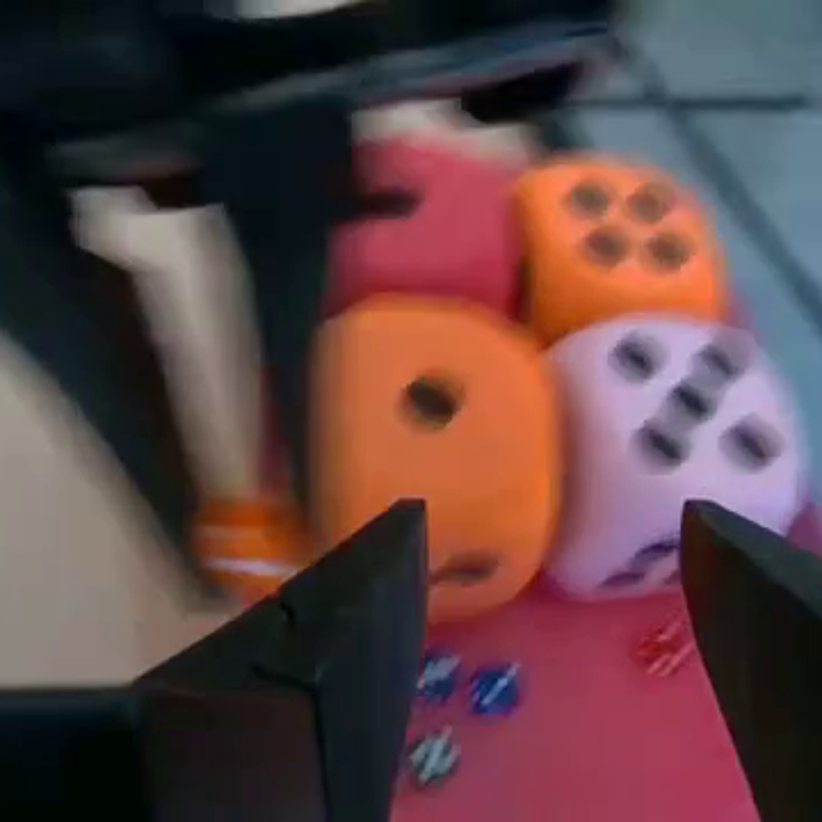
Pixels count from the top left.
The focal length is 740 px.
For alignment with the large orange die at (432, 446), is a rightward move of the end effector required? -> nope
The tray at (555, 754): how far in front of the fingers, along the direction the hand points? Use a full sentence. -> Moving straight along its axis, the tool tip reaches the level of the tray at (555, 754) after 9.7 centimetres.
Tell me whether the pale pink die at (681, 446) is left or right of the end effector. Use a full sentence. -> Measured against the claw, the pale pink die at (681, 446) lies right.
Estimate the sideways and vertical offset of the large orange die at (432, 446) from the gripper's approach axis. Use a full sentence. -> The gripper should go 2.7 centimetres to the left and 2.6 centimetres down.
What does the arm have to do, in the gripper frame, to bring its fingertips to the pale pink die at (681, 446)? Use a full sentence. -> It's 4.8 centimetres to the right, 3.6 centimetres down and 11.7 centimetres forward in the gripper's frame.
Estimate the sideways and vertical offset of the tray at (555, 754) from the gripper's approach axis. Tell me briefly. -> Shift 1.1 centimetres to the right and 14.1 centimetres down.
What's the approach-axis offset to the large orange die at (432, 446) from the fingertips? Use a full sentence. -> The approach depth from the fingertips to the large orange die at (432, 446) is about 9.2 centimetres.
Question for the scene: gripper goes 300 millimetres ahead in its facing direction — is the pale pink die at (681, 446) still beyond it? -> nope
